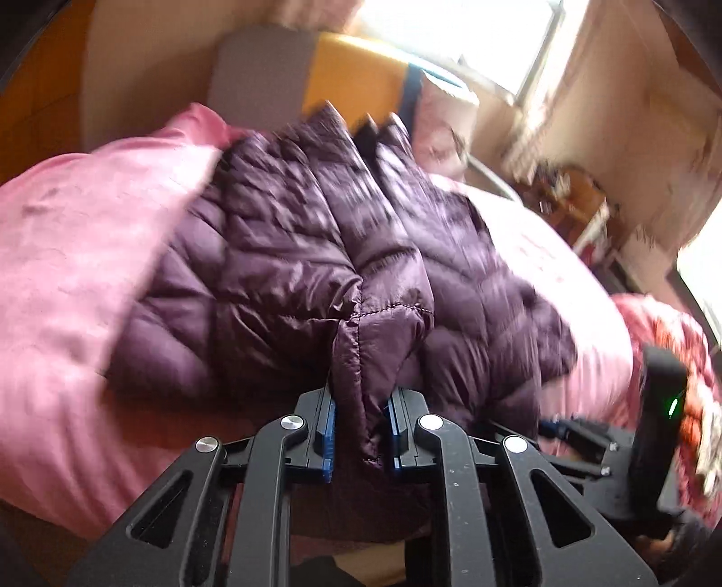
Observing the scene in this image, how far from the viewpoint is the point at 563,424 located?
163 mm

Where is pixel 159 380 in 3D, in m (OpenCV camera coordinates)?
(-0.111, 0.043, 0.120)

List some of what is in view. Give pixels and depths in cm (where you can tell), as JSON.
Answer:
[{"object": "purple quilted jacket", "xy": [293, 253], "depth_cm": 17.1}, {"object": "pink bed", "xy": [68, 253]}]

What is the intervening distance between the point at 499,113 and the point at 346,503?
6.187ft

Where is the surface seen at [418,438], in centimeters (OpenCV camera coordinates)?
(1.7, 4.0, 7.4)

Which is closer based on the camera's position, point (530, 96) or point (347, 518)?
point (347, 518)

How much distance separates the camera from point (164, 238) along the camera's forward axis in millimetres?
188

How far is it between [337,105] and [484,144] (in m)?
1.019

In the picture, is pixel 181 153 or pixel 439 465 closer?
pixel 439 465

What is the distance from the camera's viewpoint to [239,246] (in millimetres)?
182

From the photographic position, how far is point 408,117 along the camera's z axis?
3.126ft

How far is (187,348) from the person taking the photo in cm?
13.4

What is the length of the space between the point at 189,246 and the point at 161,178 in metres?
0.167

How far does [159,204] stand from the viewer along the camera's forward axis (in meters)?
0.217

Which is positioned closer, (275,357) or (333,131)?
(275,357)

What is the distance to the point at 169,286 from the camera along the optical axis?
0.150 metres

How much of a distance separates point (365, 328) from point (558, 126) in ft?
6.349

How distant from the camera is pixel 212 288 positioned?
165mm
